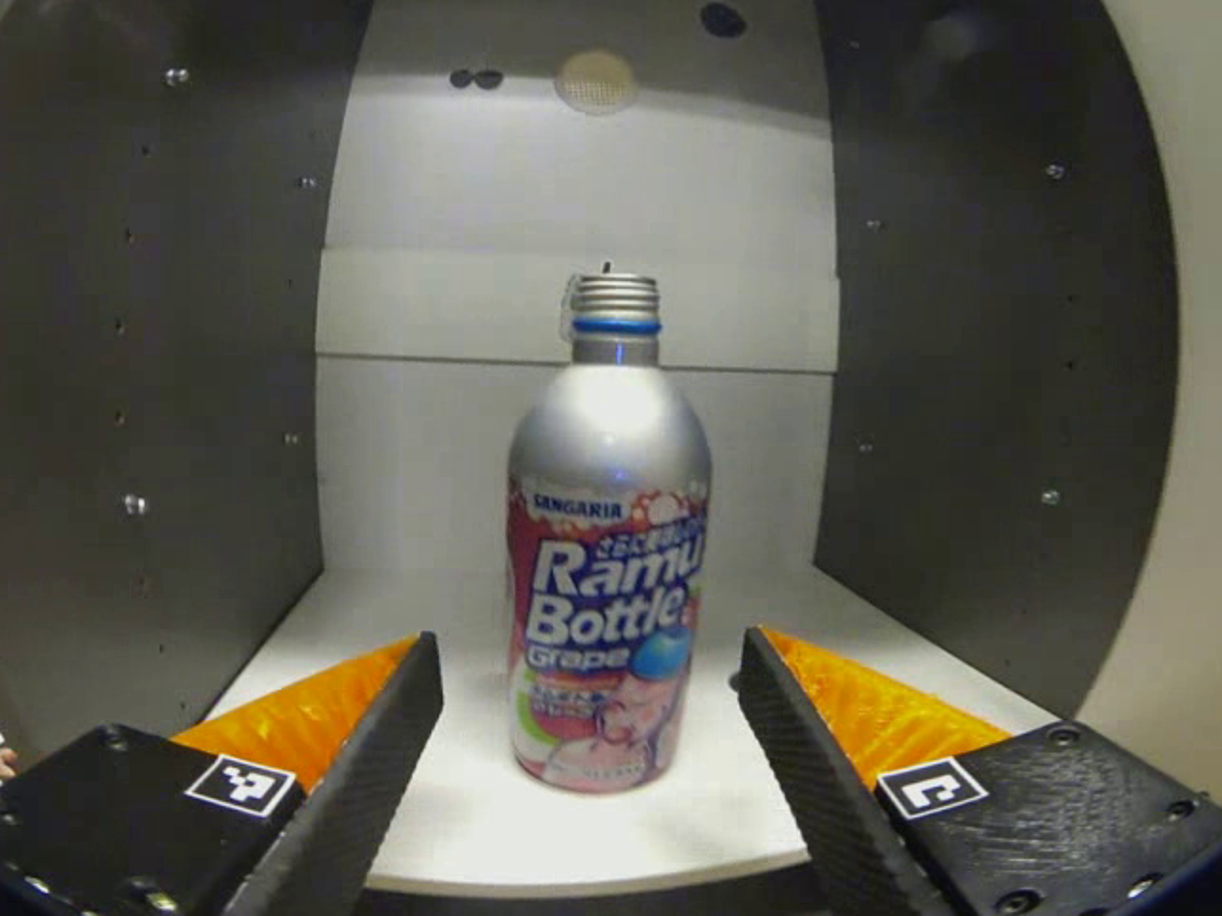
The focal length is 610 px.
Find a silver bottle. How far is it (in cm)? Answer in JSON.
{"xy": [611, 559], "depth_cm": 14.9}
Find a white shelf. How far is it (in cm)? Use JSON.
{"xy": [470, 823], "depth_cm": 13.5}
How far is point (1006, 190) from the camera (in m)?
0.22
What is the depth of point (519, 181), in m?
0.34
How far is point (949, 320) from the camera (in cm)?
27.0
